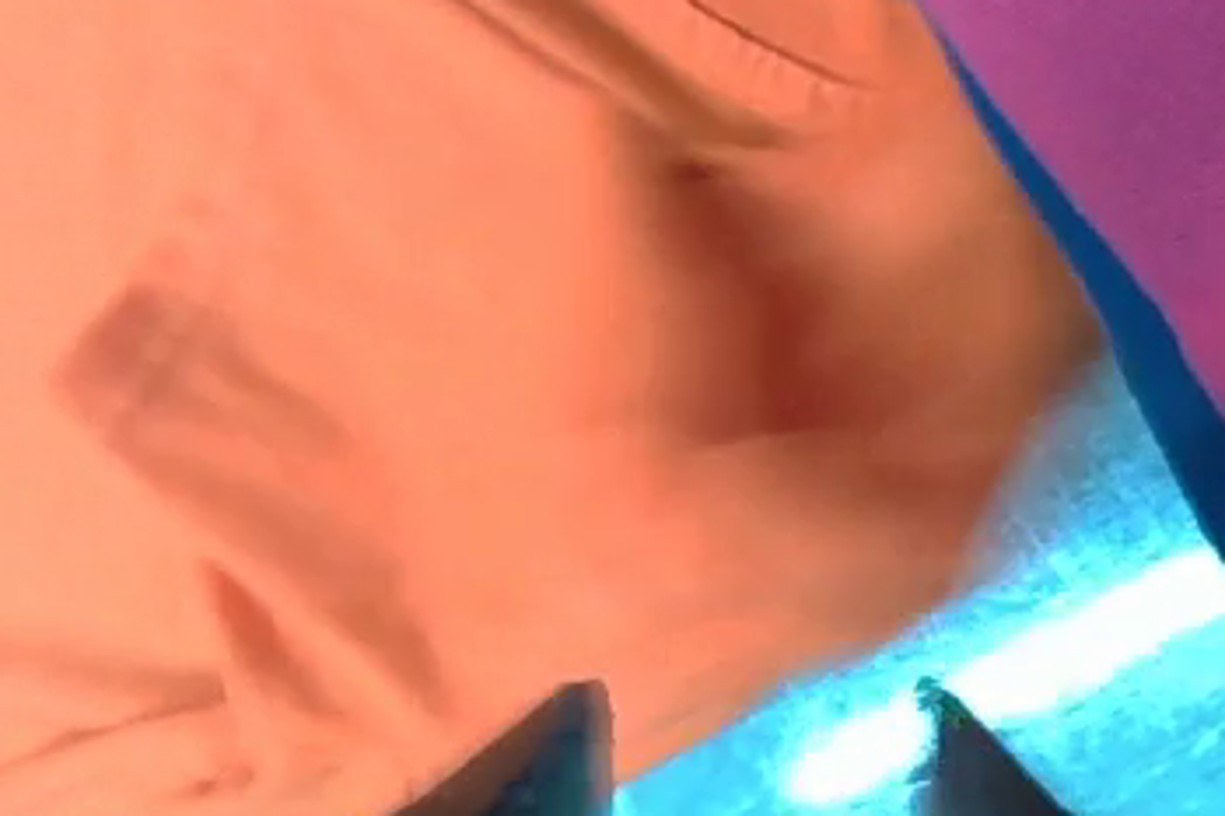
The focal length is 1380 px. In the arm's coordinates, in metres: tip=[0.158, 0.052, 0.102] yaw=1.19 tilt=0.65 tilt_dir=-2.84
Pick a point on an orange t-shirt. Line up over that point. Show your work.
Orange t-shirt: at (253, 330)
Going straight down, the gripper lands at: (1031, 461)
Offset right in the image ≈ -0.169 m
Offset up in the image ≈ 0.007 m
Image right, in the arm's axes = (cos(yaw), sin(yaw)) = (cos(1.19), sin(1.19)) = (0.372, 0.928)
Image up, in the arm's axes = (-sin(yaw), cos(yaw)) = (-0.928, 0.372)
Move = offset right × image right + offset up × image up = -0.169 × (0.372, 0.928) + 0.007 × (-0.928, 0.372) = (-0.069, -0.154) m
Target = tip + move = (0.158, 0.052) + (-0.069, -0.154) = (0.089, -0.102) m
Length of the move = √((-0.069)² + (-0.154)²) = 0.169 m
Lined up before the move (within 0.02 m)? 0.169 ≥ 0.02, so no
